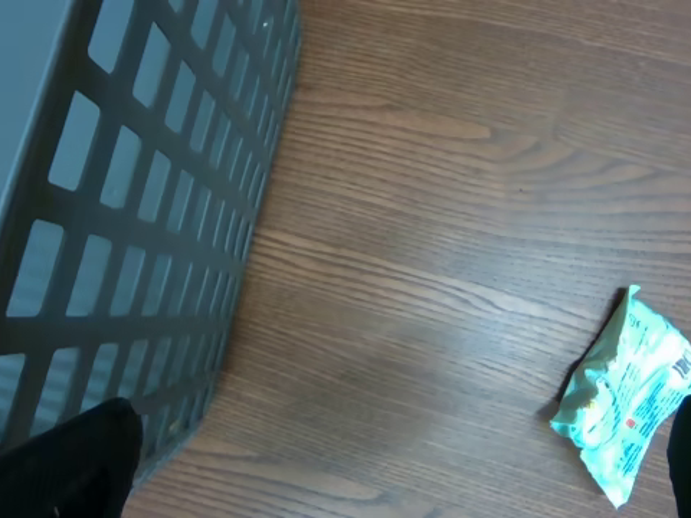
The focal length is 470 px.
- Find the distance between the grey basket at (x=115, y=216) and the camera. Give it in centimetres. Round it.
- 16 cm
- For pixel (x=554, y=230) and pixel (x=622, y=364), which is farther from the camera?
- Pixel (x=554, y=230)
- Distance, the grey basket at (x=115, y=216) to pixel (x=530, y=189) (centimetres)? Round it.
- 29 cm
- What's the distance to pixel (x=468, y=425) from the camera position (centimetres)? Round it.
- 33 cm
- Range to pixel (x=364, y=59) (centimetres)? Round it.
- 38 cm
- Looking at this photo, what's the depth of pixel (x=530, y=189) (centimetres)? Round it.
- 35 cm
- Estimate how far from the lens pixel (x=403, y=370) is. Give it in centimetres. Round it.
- 34 cm
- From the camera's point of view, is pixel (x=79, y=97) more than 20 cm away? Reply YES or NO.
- NO
